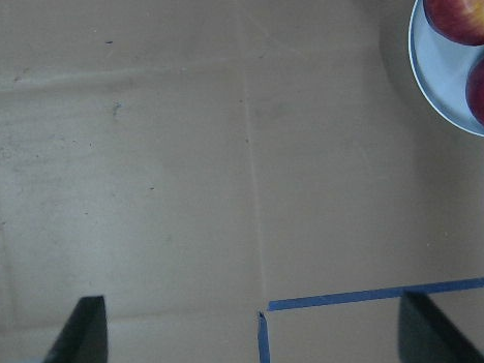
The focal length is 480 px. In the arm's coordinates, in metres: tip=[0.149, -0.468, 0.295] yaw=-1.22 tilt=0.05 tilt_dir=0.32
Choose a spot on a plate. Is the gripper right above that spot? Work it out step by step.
Plate: at (443, 62)
Spot straight below the gripper: (227, 180)
Gap right in the image ≈ 0.199 m
Gap up in the image ≈ 0.107 m
Image right, in the arm's axes = (cos(yaw), sin(yaw)) = (cos(-1.22), sin(-1.22)) = (0.344, -0.939)
Image up, in the arm's axes = (-sin(yaw), cos(yaw)) = (0.939, 0.344)
Move = gap right * image right + gap up * image up = 0.199 * (0.344, -0.939) + 0.107 * (0.939, 0.344) = (0.169, -0.150) m
Goal = tip + move = (0.149, -0.468) + (0.169, -0.150) = (0.318, -0.618) m
Distance to move = sqrt(0.169^2 + (-0.150)^2) = 0.226 m
Lined up (within 0.02 m)? 0.226 >= 0.02, so no
